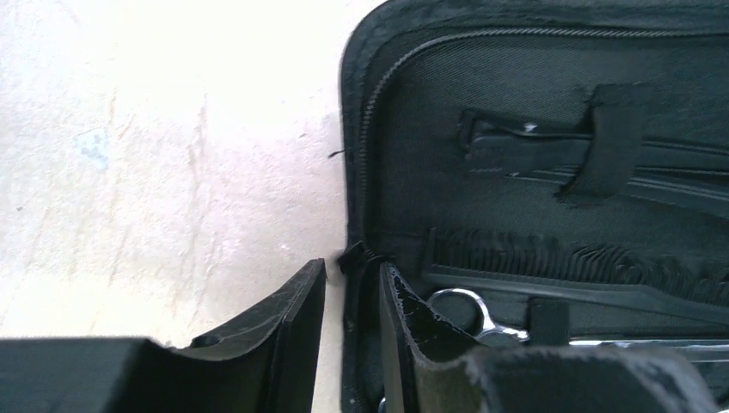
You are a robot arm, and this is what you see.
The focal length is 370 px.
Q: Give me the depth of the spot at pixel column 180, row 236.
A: about 6.6 in
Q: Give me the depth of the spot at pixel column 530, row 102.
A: about 5.3 in
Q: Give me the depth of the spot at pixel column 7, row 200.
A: about 6.8 in
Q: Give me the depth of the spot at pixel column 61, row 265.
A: about 7.0 in
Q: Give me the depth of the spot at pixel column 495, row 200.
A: about 5.6 in
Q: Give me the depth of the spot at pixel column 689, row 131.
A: about 5.2 in
